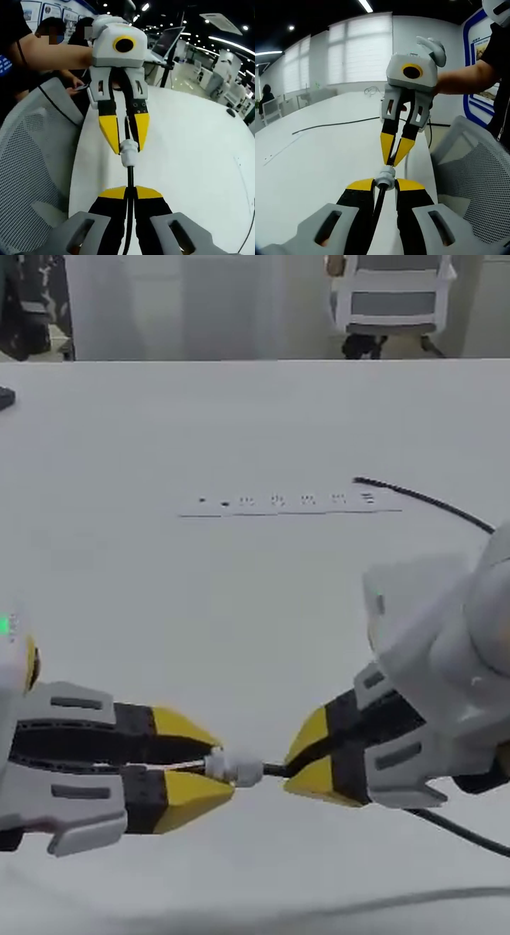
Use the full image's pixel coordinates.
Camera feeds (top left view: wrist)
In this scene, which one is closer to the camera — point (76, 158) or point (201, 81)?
point (76, 158)

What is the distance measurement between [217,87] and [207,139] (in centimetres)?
368.9

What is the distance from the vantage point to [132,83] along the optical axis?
0.523 ft

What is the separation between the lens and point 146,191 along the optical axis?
0.279ft

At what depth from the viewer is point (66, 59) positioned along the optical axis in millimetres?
203

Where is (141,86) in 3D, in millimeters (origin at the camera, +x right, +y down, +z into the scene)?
(20, -62, 161)

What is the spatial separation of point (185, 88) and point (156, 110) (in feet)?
10.364

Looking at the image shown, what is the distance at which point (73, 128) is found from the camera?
0.290 m

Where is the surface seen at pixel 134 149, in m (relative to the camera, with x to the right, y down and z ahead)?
(0.008, 0.025, 0.126)

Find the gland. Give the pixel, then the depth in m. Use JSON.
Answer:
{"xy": [128, 149], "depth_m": 0.125}

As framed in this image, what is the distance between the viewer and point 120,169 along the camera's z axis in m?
0.236

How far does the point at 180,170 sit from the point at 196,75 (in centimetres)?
463.0

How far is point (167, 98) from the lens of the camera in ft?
1.691

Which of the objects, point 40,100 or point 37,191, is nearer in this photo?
point 37,191

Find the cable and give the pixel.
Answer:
[129,183]

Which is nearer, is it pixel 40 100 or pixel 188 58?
pixel 40 100

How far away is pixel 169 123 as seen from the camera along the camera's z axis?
0.375m

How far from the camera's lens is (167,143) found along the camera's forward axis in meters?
0.307

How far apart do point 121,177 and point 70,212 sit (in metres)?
0.134
